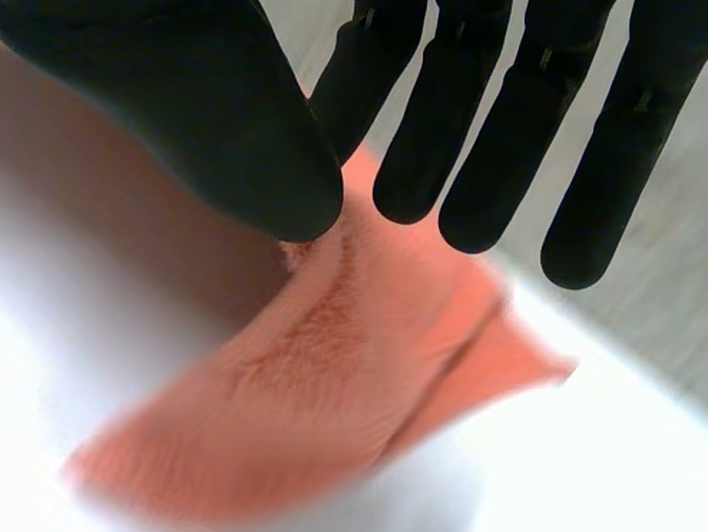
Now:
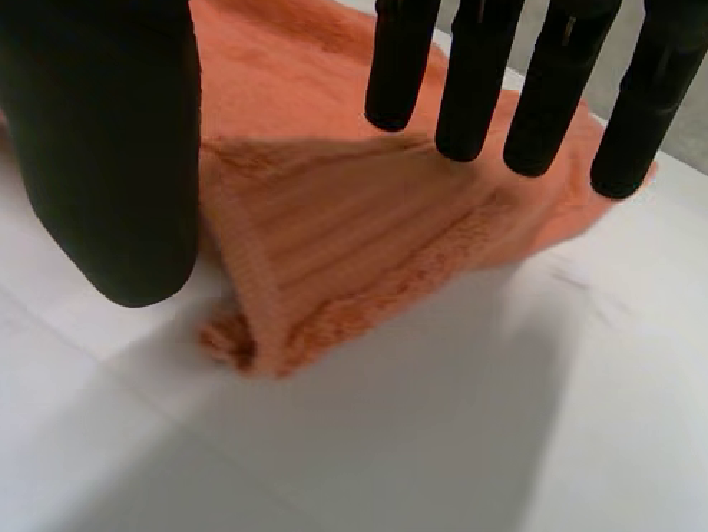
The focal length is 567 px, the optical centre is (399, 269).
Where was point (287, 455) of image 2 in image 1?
out of view
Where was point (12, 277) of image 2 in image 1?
out of view
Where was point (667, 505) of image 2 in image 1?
out of view
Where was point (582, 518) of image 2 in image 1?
out of view
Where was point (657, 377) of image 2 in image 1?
out of view
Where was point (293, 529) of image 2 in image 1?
out of view
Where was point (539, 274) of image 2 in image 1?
out of view
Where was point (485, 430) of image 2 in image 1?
out of view
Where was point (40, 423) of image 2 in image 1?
out of view
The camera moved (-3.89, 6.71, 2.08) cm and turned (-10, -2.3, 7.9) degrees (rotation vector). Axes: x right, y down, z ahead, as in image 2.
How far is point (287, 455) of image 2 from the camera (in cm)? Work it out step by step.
In image 1: out of view, so can't triangulate
Depth by eye ~ 12.4 cm
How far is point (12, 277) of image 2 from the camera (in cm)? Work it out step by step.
In image 1: out of view, so can't triangulate
Depth by eye ~ 12.8 cm
